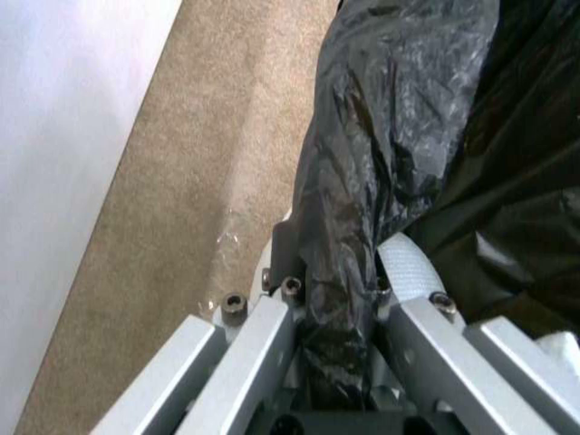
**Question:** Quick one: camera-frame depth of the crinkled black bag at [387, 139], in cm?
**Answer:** Maybe 9.7 centimeters.

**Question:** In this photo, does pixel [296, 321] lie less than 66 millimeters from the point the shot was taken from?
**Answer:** Nope.

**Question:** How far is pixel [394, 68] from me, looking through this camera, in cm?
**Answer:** 9.9 centimeters or so.

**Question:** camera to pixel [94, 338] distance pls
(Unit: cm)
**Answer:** 32.9 centimeters from the camera.

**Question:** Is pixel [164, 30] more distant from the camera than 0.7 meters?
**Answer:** Nope.

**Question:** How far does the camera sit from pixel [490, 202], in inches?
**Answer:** Close to 7.8 inches.

